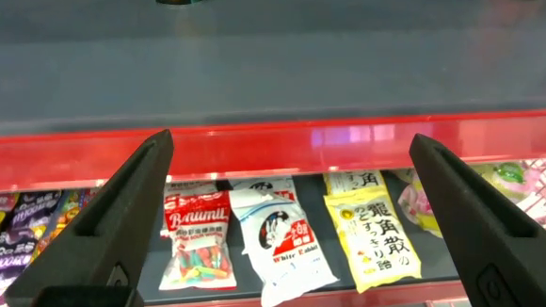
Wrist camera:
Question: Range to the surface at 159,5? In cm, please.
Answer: Estimated at 32.9 cm.

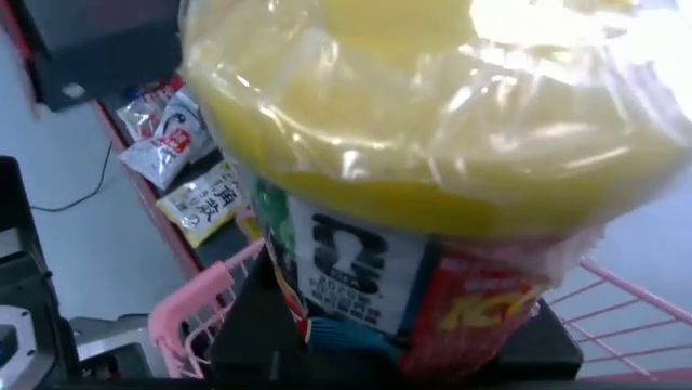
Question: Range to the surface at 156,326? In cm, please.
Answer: Estimated at 29.4 cm.

